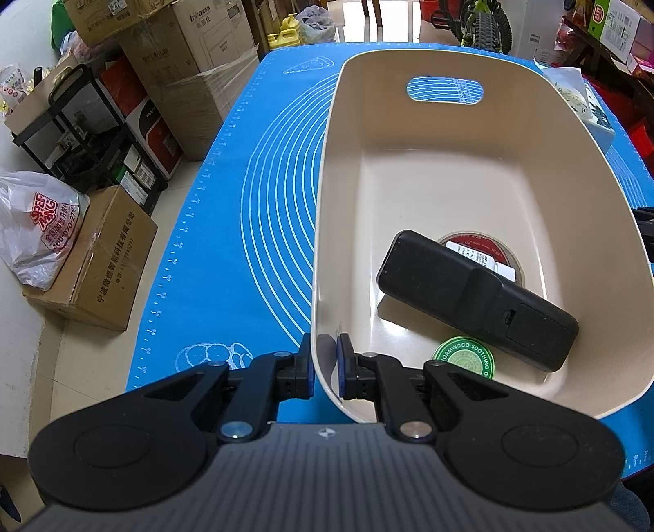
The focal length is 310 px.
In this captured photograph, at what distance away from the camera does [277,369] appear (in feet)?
0.315

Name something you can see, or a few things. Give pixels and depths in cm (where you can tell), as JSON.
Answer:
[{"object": "red-lidded tin", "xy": [486, 249], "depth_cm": 22.2}, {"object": "black rack", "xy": [69, 122]}, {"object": "green round tin", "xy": [462, 360]}, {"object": "beige plastic bin", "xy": [449, 135], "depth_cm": 28.7}, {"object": "plastic bag", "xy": [36, 233]}, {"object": "blue mat", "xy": [245, 245], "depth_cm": 28.5}]

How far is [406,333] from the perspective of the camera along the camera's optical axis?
0.225m

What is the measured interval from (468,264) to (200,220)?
267 millimetres

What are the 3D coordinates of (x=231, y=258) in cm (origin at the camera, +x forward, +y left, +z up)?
(28.1, 9.2, 1.0)

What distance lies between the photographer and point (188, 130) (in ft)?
2.996

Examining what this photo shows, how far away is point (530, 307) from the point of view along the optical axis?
17.7 centimetres

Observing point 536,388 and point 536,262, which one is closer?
point 536,388

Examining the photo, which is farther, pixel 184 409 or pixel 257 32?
pixel 257 32

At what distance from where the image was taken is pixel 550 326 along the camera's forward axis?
171 mm

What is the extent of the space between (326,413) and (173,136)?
3.658 feet

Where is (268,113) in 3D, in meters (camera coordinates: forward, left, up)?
(0.380, 0.082, 0.215)

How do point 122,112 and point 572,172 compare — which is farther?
point 122,112

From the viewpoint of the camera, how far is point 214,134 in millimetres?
922

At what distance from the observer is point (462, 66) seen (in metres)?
0.222

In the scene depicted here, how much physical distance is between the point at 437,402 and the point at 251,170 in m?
0.320

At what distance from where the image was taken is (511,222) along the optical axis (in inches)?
9.96

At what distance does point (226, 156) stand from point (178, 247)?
13.4 cm
